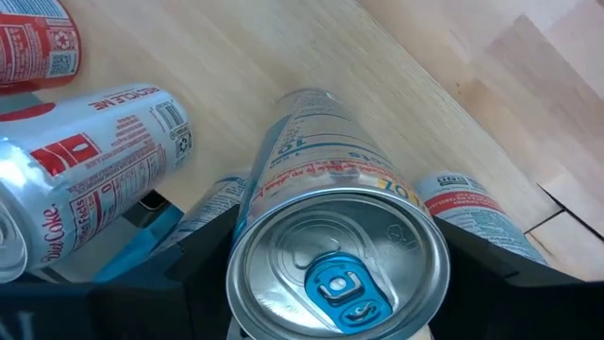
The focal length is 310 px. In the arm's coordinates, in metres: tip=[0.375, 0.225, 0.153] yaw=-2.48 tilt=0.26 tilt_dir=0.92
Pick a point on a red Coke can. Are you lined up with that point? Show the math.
Red Coke can: pixel (34, 38)
Spot straight below the gripper: (327, 222)
Error right in the picture ≈ -0.176 m
Error up in the picture ≈ 0.059 m
Picture right, in the arm's axes = (cos(yaw), sin(yaw)) = (cos(-2.48), sin(-2.48)) = (-0.789, -0.614)
Picture up, in the arm's axes = (-sin(yaw), cos(yaw)) = (0.614, -0.789)
Move = error right · picture right + error up · picture up = -0.176 · (-0.789, -0.614) + 0.059 · (0.614, -0.789) = (0.175, 0.062) m
Goal = tip + move = (0.375, 0.225) + (0.175, 0.062) = (0.550, 0.287) m
Length of the move = √(0.175² + 0.062²) = 0.186 m
Lined up (within 0.02 m)? 0.186 ≥ 0.02, so no
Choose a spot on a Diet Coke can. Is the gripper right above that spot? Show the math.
Diet Coke can: pixel (99, 150)
Spot straight below the gripper: (327, 222)
Error right in the picture ≈ -0.105 m
Error up in the picture ≈ 0.013 m
Picture right, in the arm's axes = (cos(yaw), sin(yaw)) = (cos(-2.48), sin(-2.48)) = (-0.789, -0.614)
Picture up, in the arm's axes = (-sin(yaw), cos(yaw)) = (0.614, -0.789)
Move = error right · picture right + error up · picture up = -0.105 · (-0.789, -0.614) + 0.013 · (0.614, -0.789) = (0.091, 0.054) m
Goal = tip + move = (0.375, 0.225) + (0.091, 0.054) = (0.466, 0.279) m
Length of the move = √(0.091² + 0.054²) = 0.106 m
Lined up (within 0.02 m)? 0.106 ≥ 0.02, so no
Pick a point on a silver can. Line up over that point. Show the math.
Silver can: pixel (332, 247)
Spot straight below the gripper: (327, 222)
Error right in the picture ≈ 0.006 m
Error up in the picture ≈ 0.016 m (as if seen from straight overhead; perspective puts the point's pixel below the landing spot)
Picture right, in the arm's axes = (cos(yaw), sin(yaw)) = (cos(-2.48), sin(-2.48)) = (-0.789, -0.614)
Picture up, in the arm's axes = (-sin(yaw), cos(yaw)) = (0.614, -0.789)
Move = error right · picture right + error up · picture up = 0.006 · (-0.789, -0.614) + 0.016 · (0.614, -0.789) = (0.005, -0.016) m
Goal = tip + move = (0.375, 0.225) + (0.005, -0.016) = (0.380, 0.209) m
Length of the move = √(0.005² + (-0.016)²) = 0.017 m
Lined up before the move (within 0.02 m)? 0.017 < 0.02, so yes
